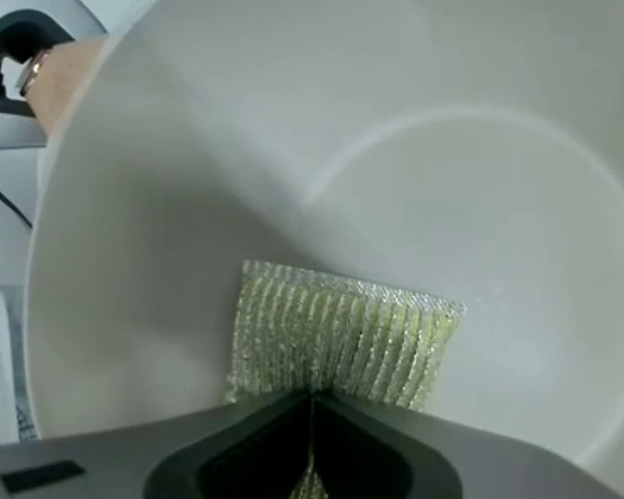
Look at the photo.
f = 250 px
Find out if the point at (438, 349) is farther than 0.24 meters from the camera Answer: no
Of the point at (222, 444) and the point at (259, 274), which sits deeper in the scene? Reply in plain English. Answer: The more distant is the point at (259, 274).
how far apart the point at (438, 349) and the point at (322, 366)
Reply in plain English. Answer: The distance is about 0.058 meters.
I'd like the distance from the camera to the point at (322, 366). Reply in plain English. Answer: Close to 0.113 meters.
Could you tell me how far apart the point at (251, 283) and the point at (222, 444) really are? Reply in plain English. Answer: My estimate is 0.075 meters.
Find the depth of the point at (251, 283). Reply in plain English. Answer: About 0.123 meters from the camera.
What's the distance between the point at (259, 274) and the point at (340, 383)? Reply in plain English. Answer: About 0.066 meters.
